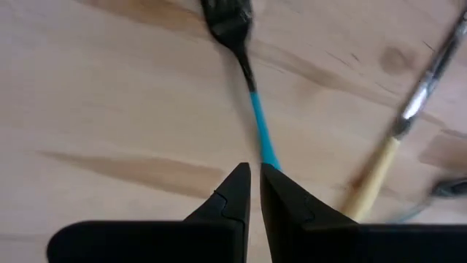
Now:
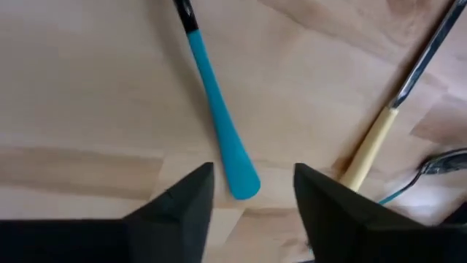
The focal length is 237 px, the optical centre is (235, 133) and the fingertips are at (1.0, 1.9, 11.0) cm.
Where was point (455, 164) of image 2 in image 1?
[461, 189]
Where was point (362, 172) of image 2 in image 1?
[372, 189]
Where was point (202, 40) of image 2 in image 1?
[259, 97]
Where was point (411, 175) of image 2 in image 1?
[425, 197]
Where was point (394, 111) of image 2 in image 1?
[396, 142]
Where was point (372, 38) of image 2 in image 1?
[372, 90]
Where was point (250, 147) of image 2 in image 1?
[283, 165]
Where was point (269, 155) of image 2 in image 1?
[297, 172]
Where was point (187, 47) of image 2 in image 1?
[248, 101]
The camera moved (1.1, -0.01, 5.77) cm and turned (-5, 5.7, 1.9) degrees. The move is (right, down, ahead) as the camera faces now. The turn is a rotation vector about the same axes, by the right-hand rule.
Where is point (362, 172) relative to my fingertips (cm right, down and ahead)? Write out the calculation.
Match in image 1: (372, 189)
Lens distortion: small
With the camera's turn undone = (372, 189) rotated by (5, -5.7, -1.9) degrees = (342, 161)
Disparity in x = 342 - 362 = -20 px
Pixels from centre = 342 - 235 = 107 px
Depth = (focal length * move right - pixels from centre * move ahead) / disparity = (237 * 1.1 - 107 * 5.77) / (-20) = (260.7 - 617.39) / (-20) = -356.69 / (-20) = 17.8 cm
Right of the camera = (x - centre x) * depth / focal length = (362 - 235) * 17.8 / 237 = 9.5 cm
Down from the camera = (y - centre y) * depth / focal length = (172 - 133) * 17.8 / 237 = 2.9 cm
Offset = (right, down, depth) - fingertips = (9.5, 2.9, 17.8) - (1.0, 1.9, 11.0) = (8.5, 1.0, 6.8) cm
Between the fingers? no
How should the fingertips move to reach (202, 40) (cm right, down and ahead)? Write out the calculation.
Match in image 1: (259, 97)
Lens distortion: small
With the camera's turn undone = (259, 97) rotated by (5, -5.7, -1.9) degrees = (234, 75)
Disparity in y = 75 - 40 = 35 px
Pixels from centre = 75 - 133 = -58 px
Depth = (focal length * move down - pixels from centre * move ahead) / disparity = (237 * (-0.01) - (-58) * 5.77) / 35 = (-2.37 - (-334.66)) / 35 = 332.29 / 35 = 9.5 cm
Right of the camera = (x - centre x) * depth / focal length = (202 - 235) * 9.5 / 237 = -1.3 cm
Down from the camera = (y - centre y) * depth / focal length = (40 - 133) * 9.5 / 237 = -3.7 cm
Offset = (right, down, depth) - fingertips = (-1.3, -3.7, 9.5) - (1.0, 1.9, 11.0) = (-2.3, -5.6, -1.5) cm
Between the fingers? no
